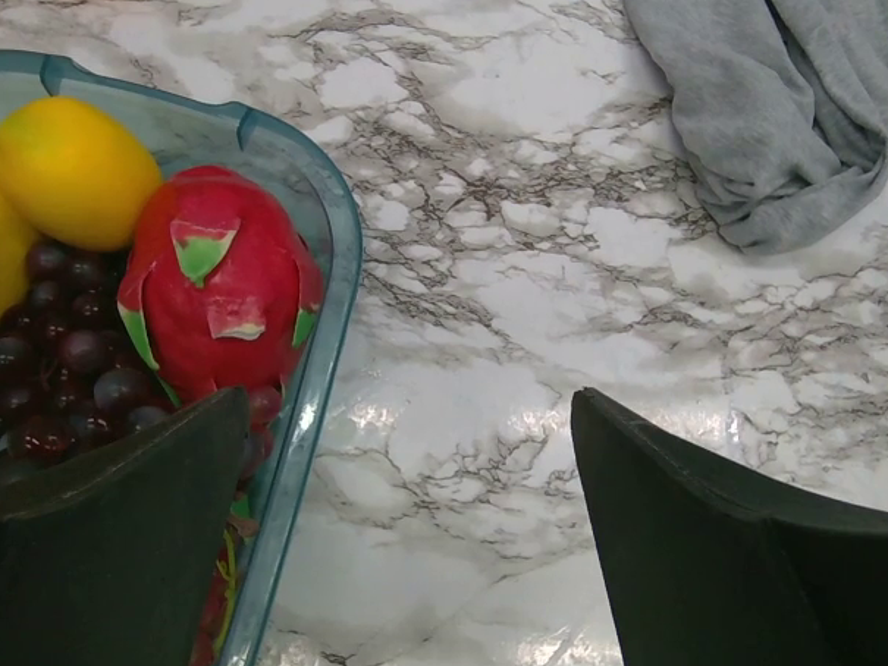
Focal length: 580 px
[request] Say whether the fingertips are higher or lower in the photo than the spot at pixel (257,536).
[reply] The fingertips are higher in the photo.
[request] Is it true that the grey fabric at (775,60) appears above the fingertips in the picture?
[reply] Yes.
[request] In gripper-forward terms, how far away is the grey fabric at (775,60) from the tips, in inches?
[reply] Estimated 11.3 inches.
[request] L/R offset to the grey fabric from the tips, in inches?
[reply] 9.0 inches to the right or so.
